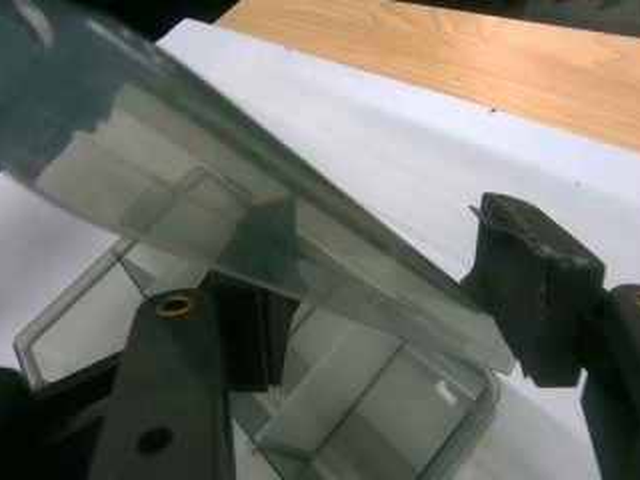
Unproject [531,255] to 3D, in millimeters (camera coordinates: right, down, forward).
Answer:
(36, 3, 72)

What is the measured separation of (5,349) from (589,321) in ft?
1.141

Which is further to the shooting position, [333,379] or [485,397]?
[333,379]

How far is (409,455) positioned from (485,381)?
5.2 centimetres

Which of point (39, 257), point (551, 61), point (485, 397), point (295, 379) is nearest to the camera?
point (485, 397)

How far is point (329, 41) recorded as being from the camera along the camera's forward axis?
0.391 meters

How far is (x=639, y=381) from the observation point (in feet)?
0.174

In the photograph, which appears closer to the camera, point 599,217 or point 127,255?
point 599,217

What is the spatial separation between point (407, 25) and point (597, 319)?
1.143 feet

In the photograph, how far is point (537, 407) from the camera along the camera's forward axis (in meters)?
0.153

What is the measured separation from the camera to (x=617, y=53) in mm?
249

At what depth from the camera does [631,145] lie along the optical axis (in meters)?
0.214

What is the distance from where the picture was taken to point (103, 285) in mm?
245

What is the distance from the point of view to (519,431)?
5.95 inches

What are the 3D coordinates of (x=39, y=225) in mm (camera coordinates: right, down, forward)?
(-232, -12, 378)

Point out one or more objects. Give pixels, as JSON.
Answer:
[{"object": "lid", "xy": [181, 151]}]

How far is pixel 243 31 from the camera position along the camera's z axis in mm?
472

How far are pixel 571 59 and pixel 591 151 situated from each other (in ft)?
0.335
